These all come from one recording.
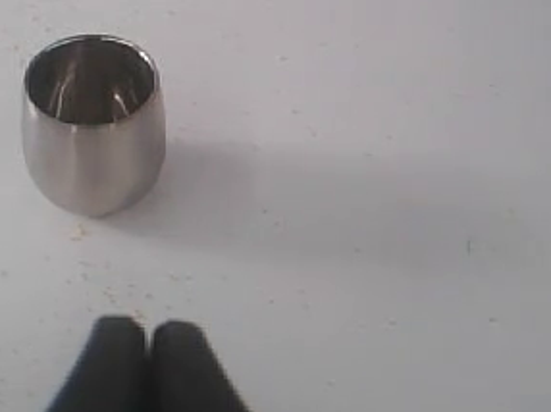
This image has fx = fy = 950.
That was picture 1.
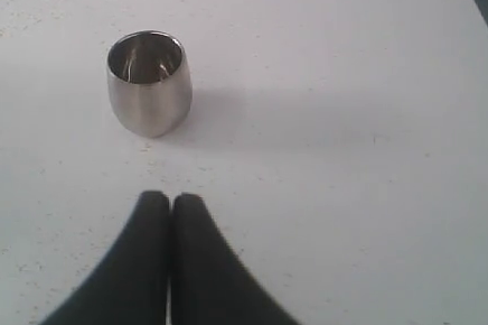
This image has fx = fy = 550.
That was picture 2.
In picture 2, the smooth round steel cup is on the left.
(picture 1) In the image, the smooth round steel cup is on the left.
